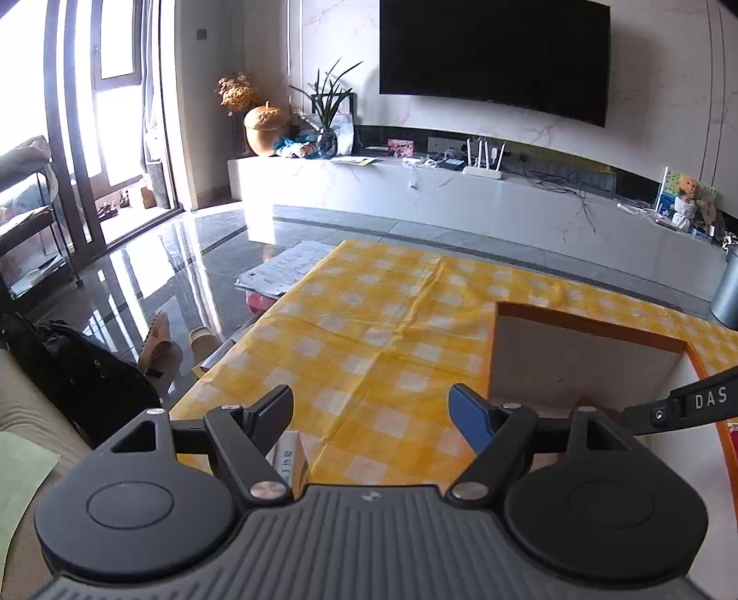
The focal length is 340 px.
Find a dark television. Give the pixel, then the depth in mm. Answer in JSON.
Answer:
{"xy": [493, 55], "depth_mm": 1267}

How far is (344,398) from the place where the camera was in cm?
34.3

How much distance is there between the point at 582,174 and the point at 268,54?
2076 mm

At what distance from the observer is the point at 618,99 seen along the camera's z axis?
116.8 cm

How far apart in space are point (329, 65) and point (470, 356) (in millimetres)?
2025

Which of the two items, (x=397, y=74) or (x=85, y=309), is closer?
(x=85, y=309)

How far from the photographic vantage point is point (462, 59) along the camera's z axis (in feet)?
4.403

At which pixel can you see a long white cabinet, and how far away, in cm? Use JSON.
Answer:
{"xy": [461, 203], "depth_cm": 163.7}

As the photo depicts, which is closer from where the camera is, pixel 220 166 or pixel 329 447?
pixel 329 447

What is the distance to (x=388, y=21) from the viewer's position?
1346 millimetres

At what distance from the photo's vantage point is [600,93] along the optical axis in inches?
44.51

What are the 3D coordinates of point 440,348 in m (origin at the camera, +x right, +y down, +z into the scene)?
(0.083, 0.047, 0.404)

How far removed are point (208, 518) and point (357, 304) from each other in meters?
0.432

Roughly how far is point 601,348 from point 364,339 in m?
0.268

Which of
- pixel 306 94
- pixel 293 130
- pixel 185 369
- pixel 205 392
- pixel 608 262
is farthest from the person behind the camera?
pixel 293 130

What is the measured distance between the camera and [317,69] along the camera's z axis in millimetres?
1730

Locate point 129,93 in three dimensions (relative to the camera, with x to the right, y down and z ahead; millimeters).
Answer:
(-2303, -2060, 2201)

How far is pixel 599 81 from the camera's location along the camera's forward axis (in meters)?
1.099

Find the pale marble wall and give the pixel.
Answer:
(654, 93)

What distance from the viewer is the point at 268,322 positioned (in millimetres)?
448
